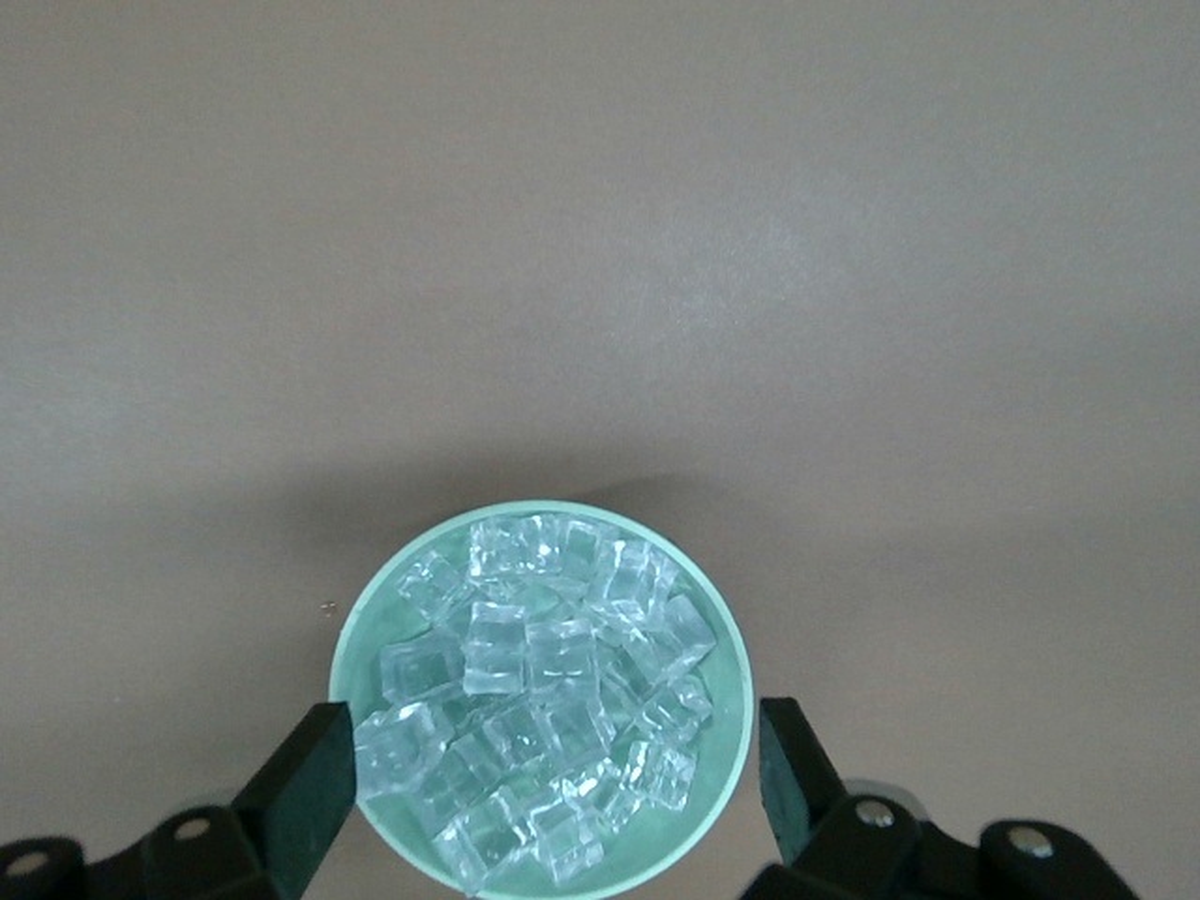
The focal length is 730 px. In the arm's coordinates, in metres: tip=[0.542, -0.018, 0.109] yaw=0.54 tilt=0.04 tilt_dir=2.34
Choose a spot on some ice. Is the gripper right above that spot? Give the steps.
Ice: at (542, 720)
Going straight down, the gripper lands at: (571, 610)
Error right in the picture ≈ -0.011 m
Error up in the picture ≈ -0.041 m
Picture right, in the arm's axes = (cos(yaw), sin(yaw)) = (cos(0.54), sin(0.54)) = (0.858, 0.514)
Picture up, in the arm's axes = (-sin(yaw), cos(yaw)) = (-0.514, 0.858)
Move = error right · picture right + error up · picture up = -0.011 · (0.858, 0.514) + (-0.041) · (-0.514, 0.858) = (0.012, -0.041) m
New position = tip + move = (0.542, -0.018) + (0.012, -0.041) = (0.554, -0.059) m
Distance to move = √(0.012² + (-0.041)²) = 0.043 m
Lined up (within 0.02 m)? 0.043 ≥ 0.02, so no
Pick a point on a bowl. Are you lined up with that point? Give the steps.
Bowl: at (359, 649)
Going straight down, the gripper lands at: (571, 610)
Error right in the picture ≈ -0.069 m
Error up in the picture ≈ -0.010 m
Picture right, in the arm's axes = (cos(yaw), sin(yaw)) = (cos(0.54), sin(0.54)) = (0.858, 0.514)
Picture up, in the arm's axes = (-sin(yaw), cos(yaw)) = (-0.514, 0.858)
Move = error right · picture right + error up · picture up = -0.069 · (0.858, 0.514) + (-0.010) · (-0.514, 0.858) = (-0.054, -0.044) m
New position = tip + move = (0.542, -0.018) + (-0.054, -0.044) = (0.488, -0.062) m
Distance to move = √((-0.054)² + (-0.044)²) = 0.070 m
Lined up (within 0.02 m)? 0.070 ≥ 0.02, so no
